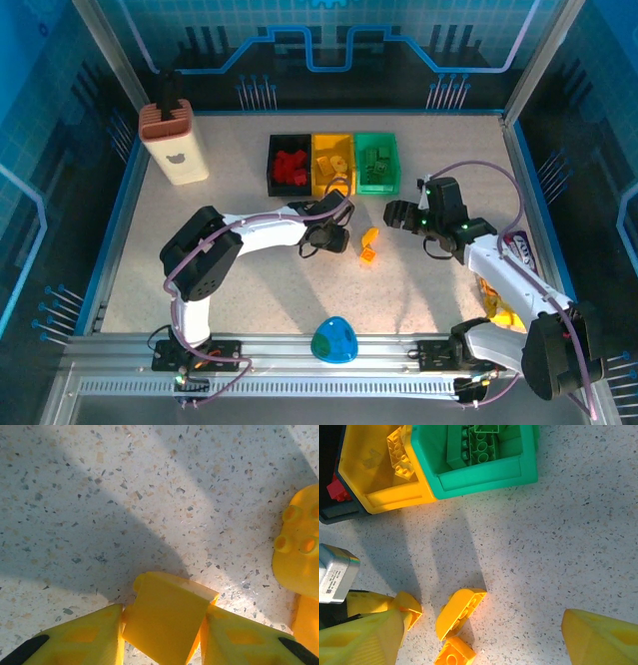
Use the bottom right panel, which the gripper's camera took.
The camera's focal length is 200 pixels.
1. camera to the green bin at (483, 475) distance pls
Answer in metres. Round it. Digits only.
0.20
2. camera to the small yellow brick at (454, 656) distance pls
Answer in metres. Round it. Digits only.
0.20
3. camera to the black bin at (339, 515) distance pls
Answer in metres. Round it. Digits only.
0.32
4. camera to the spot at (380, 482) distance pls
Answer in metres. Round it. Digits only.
0.30
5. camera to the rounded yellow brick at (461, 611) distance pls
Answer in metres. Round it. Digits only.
0.20
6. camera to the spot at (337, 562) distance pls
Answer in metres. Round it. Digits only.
0.16
